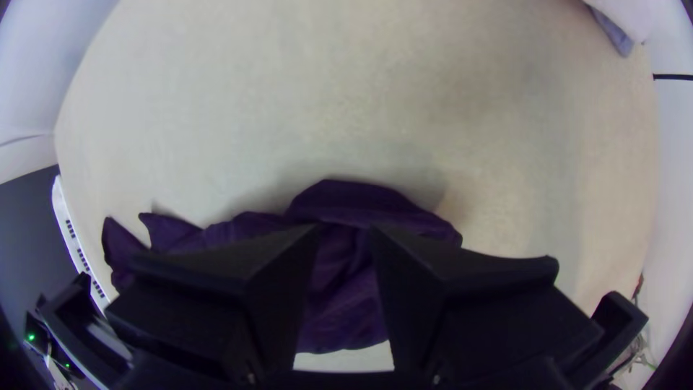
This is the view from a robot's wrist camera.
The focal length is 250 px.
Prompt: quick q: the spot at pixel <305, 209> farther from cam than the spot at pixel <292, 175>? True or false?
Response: False

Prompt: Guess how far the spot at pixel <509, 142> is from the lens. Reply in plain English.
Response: Maybe 163 mm.

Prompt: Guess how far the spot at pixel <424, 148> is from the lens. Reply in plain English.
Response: Close to 176 mm.

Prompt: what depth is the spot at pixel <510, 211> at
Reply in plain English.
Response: It's 174 mm away.

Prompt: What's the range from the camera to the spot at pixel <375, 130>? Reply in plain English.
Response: Around 179 mm.

